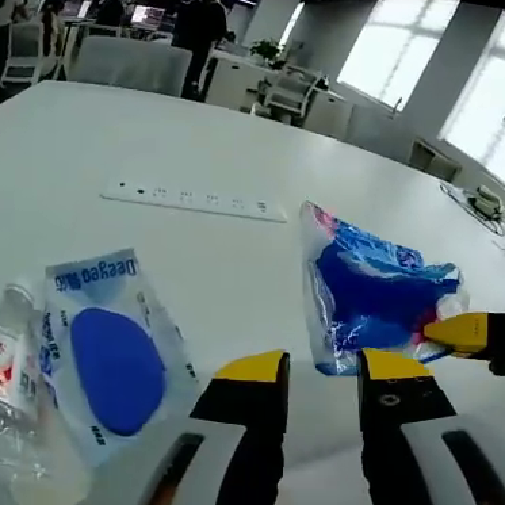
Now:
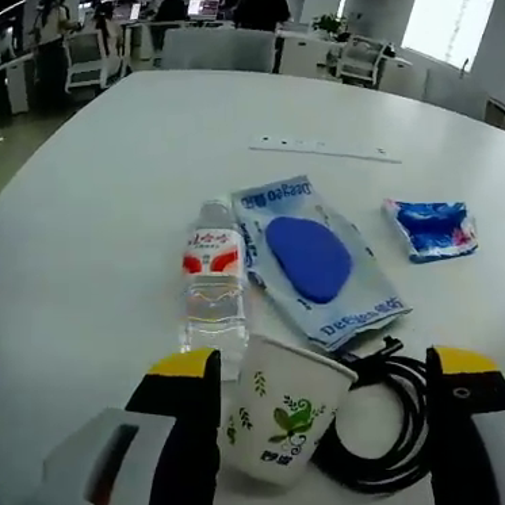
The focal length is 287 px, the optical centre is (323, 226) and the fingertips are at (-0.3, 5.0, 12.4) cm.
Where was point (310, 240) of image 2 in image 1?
[120, 345]
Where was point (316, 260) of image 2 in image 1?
[122, 375]
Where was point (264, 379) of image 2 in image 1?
out of view
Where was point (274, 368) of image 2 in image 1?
out of view
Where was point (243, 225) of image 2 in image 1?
[47, 315]
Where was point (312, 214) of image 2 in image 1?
[130, 307]
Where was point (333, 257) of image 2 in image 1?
[145, 373]
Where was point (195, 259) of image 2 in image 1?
out of view
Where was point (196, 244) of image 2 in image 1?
out of view
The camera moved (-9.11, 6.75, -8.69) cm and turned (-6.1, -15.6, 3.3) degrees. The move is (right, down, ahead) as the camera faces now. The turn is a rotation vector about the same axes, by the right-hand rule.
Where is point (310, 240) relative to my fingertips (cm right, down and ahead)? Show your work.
Same point in image 1: (120, 345)
Lens distortion: too large to triangulate
Estimated depth: about 30.2 cm
Right of the camera = (x - centre x) * depth / focal length = (310 - 323) * 30.2 / 287 = -1.4 cm
Down from the camera = (y - centre y) * depth / focal length = (240 - 226) * 30.2 / 287 = 1.5 cm
From the fingertips = (right, down, depth) - fingertips = (-1.4, 1.5, 30.2) - (-0.3, 5.0, 12.4) = (-1.1, -3.5, 17.8) cm
Is that point where the fingertips would close? no
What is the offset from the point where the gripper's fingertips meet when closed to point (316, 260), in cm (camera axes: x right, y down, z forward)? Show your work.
Same point in image 1: (122, 375)
Lens distortion: too large to triangulate
Estimated depth: about 28.4 cm
Right of the camera = (x - centre x) * depth / focal length = (316 - 323) * 28.4 / 287 = -0.7 cm
Down from the camera = (y - centre y) * depth / focal length = (260 - 226) * 28.4 / 287 = 3.4 cm
From the fingertips = (right, down, depth) - fingertips = (-0.7, 3.4, 28.4) - (-0.3, 5.0, 12.4) = (-0.4, -1.6, 16.0) cm
Is that point where the fingertips would close? no
